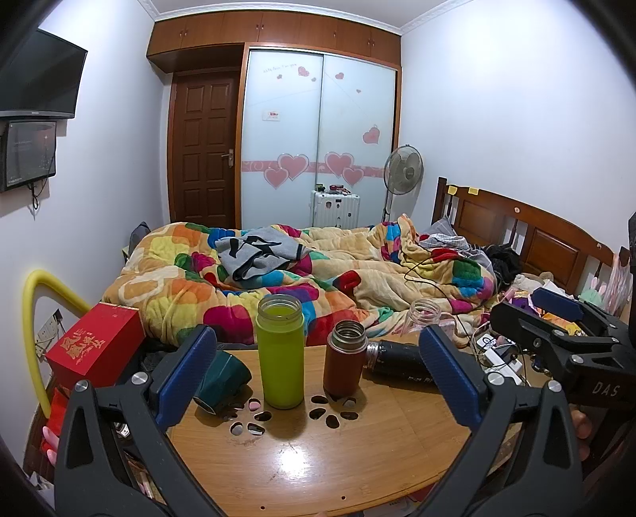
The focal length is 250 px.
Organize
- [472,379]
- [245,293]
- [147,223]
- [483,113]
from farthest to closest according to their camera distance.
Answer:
[147,223] > [483,113] > [245,293] > [472,379]

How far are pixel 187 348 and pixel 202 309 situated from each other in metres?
0.562

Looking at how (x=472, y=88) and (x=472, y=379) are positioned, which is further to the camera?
(x=472, y=88)

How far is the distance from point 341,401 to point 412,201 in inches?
81.90

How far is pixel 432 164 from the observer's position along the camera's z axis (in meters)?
1.763

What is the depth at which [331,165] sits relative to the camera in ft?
7.206

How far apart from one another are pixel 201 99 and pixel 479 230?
2960 millimetres

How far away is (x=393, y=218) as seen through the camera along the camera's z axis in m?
2.428

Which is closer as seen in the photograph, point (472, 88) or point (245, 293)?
point (245, 293)

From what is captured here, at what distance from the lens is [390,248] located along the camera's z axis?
1117 millimetres

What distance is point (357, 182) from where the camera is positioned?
230.9cm

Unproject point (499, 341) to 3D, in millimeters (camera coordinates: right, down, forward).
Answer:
(662, 306, 673)

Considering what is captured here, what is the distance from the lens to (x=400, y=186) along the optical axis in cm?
186.4

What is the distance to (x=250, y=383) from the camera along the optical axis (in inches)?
14.47

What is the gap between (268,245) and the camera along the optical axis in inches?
37.34

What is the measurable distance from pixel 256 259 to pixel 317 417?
0.630 metres

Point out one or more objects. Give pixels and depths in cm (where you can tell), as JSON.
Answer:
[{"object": "dark green cup", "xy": [223, 378], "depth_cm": 30.3}, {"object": "red box", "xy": [97, 342]}, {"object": "multicoloured quilt", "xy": [278, 278], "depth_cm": 80.9}, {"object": "shorter red-brown flask", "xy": [345, 358], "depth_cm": 31.8}, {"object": "lime-green bottle", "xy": [280, 352], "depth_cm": 28.3}, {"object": "wooden table", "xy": [318, 469]}]

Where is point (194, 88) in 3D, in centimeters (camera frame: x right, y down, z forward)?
(-141.9, -192.2, 203.1)
